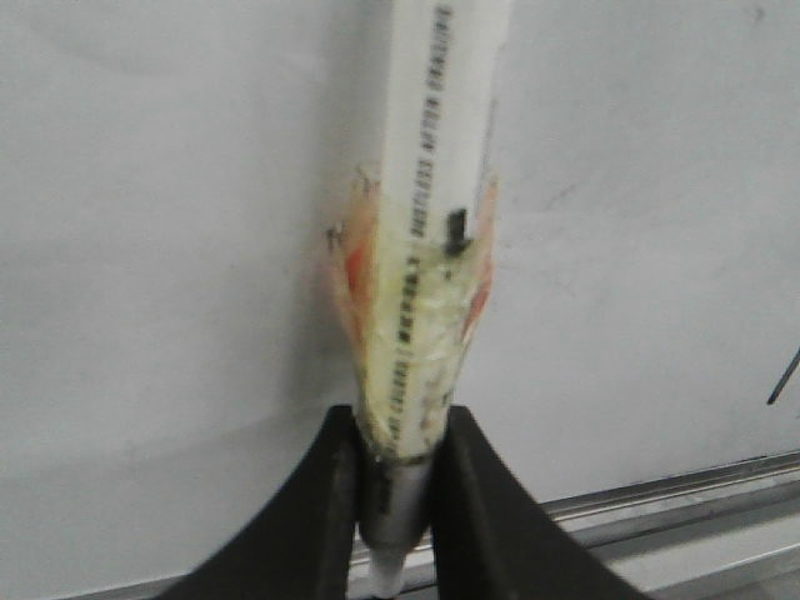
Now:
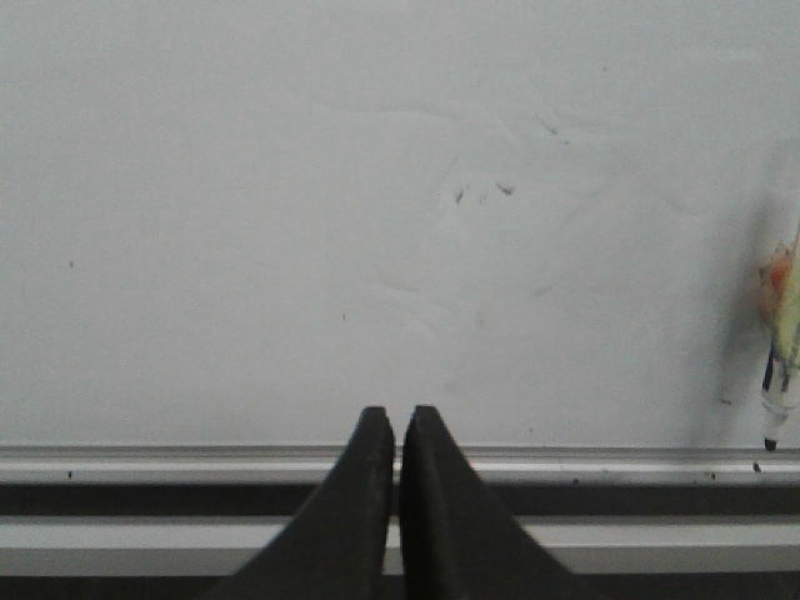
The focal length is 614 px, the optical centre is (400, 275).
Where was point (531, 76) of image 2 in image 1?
out of view
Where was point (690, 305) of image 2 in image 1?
[182, 321]
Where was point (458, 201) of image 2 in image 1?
out of view
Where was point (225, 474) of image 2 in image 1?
out of view
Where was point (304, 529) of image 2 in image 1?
on the gripper
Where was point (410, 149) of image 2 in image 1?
out of view
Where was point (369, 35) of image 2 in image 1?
out of view
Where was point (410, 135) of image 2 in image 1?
out of view
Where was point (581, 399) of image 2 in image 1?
out of view
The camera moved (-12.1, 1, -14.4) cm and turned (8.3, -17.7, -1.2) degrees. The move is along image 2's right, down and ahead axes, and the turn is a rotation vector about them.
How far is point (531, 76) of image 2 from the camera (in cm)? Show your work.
In image 1: out of view, so can't triangulate
Depth ≈ 21.3 cm
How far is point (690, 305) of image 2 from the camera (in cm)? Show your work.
In image 1: (182, 321)
Lens distortion: small
Corrected for the turn = (182, 321) rotated by (-8.3, 17.7, 1.2) degrees = (376, 405)
Shift in x = 376 - 690 = -314 px
Pixels from centre = 376 - 400 = -24 px
Depth = (focal length · move right - pixels from centre · move ahead) / shift = (614 · (-12.1) - (-24) · (-14.4)) / (-314) = (-7429.4 - 345.6) / (-314) = -7775 / (-314) = 24.8 cm
